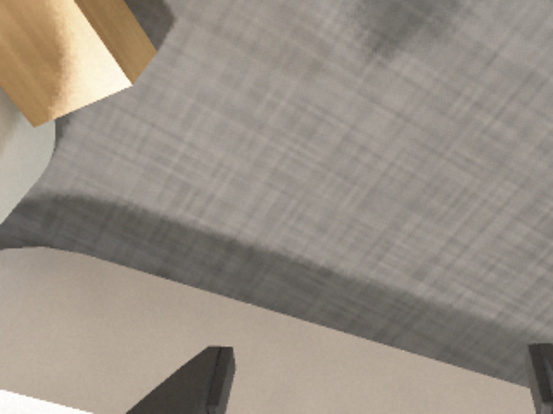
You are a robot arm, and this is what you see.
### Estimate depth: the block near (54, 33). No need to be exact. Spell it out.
eighteen centimetres

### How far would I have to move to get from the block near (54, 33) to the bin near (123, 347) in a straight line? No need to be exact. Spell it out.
ten centimetres

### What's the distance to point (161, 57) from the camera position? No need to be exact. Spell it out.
twenty-one centimetres

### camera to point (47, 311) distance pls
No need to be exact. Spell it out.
twenty-three centimetres

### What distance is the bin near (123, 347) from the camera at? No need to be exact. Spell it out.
twenty-three centimetres

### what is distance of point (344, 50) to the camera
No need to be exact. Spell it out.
twenty centimetres

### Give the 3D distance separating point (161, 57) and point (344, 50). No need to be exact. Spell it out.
five centimetres

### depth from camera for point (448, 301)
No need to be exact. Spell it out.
twenty-five centimetres

